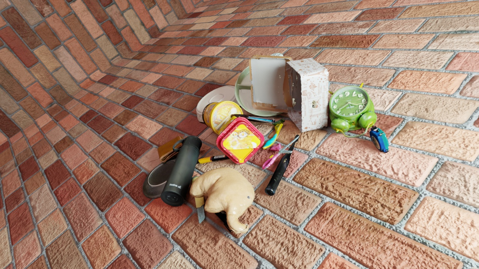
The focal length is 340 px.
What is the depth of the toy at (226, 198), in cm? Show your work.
Edges: (191, 184), (249, 227)
Actual span parallel to the image plane ≈ 18.0 cm
Span in pixels = √((249 - 191)² + (227 - 184)²) = 72 px
Depth = focal length × actual span / span in pixels = 340 × 18.0 / 72 = 85.0 cm
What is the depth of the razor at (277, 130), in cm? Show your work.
Edges: (280, 119), (266, 148)
Actual span parallel to the image plane ≈ 9.5 cm
Span in pixels = √((280 - 266)² + (148 - 119)²) = 32 px
Depth = focal length × actual span / span in pixels = 340 × 9.5 / 32 = 100.9 cm
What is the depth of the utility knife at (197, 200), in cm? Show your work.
Edges: (196, 175), (202, 221)
Actual span parallel to the image plane ≈ 12.9 cm
Span in pixels = √((202 - 196)² + (221 - 175)²) = 46 px
Depth = focal length × actual span / span in pixels = 340 × 12.9 / 46 = 95.3 cm
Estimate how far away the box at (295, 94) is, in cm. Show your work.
Edges: (251, 92), (328, 92)
Actual span parallel to the image plane ≈ 22.5 cm
Span in pixels = 328 - 251 = 77 px
Depth = focal length × actual span / span in pixels = 340 × 22.5 / 77 = 99.4 cm
